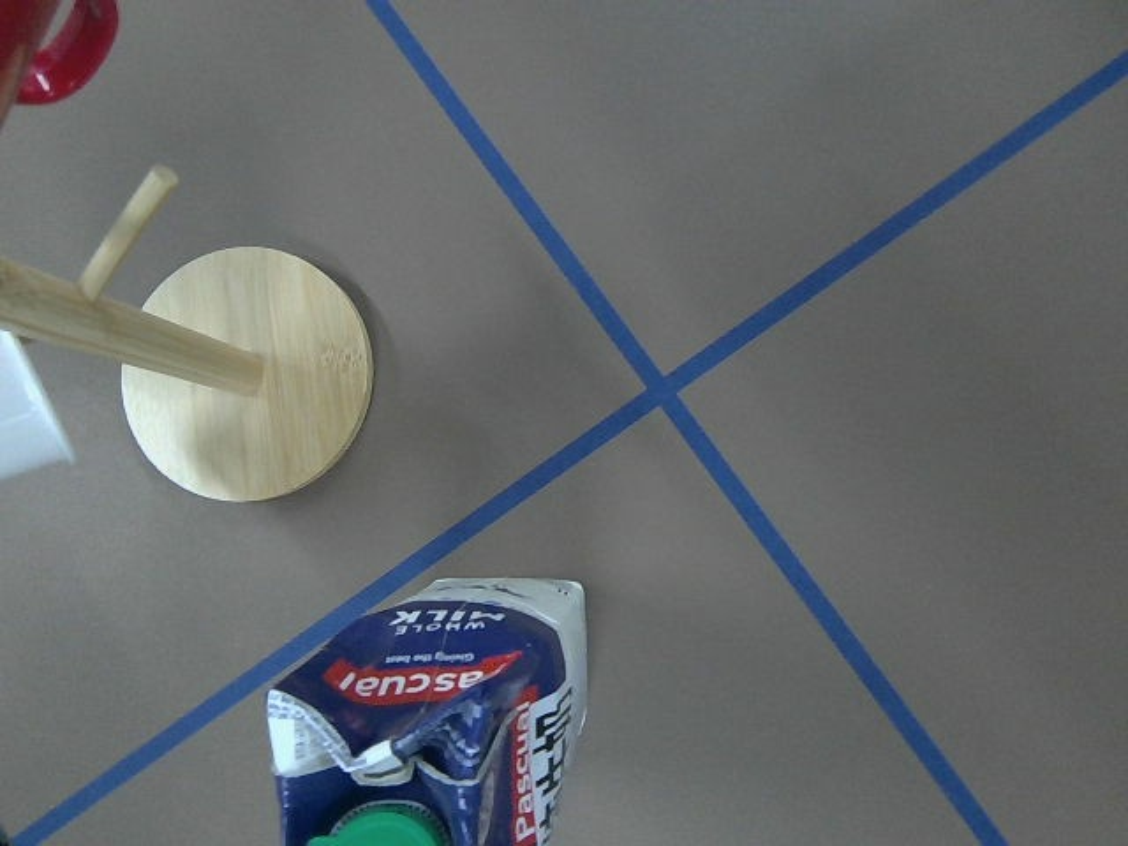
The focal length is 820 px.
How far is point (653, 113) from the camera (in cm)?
40.9
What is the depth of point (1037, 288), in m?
0.386
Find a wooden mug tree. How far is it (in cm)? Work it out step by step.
Location: (244, 356)
Edge pixels: (126, 406), (267, 249)
Size in pixels = √((267 - 126)² + (406 - 249)²) = 211 px
True size ≈ 10.5 cm
Depth = focal length · true size / size in pixels = 820 · 10.5 / 211 = 40.8 cm
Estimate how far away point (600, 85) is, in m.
0.412
